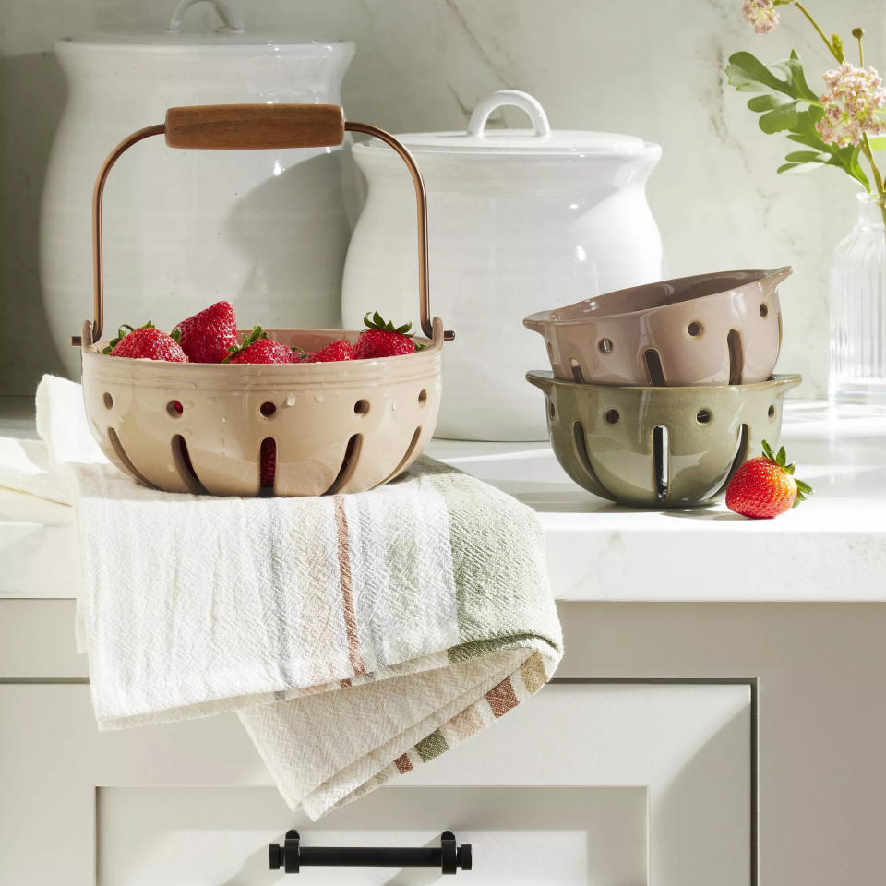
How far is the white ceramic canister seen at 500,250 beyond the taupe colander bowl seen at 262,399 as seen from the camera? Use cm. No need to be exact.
23cm behind.

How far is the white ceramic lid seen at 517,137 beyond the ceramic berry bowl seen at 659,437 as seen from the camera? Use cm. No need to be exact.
21cm behind.

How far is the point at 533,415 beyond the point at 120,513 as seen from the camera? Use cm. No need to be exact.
27cm behind.

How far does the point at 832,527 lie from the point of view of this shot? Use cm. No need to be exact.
Maybe 99cm.

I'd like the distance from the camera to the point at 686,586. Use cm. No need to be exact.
Roughly 99cm from the viewpoint.

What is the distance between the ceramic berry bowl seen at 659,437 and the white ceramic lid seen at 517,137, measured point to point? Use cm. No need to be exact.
I'd say 30cm.

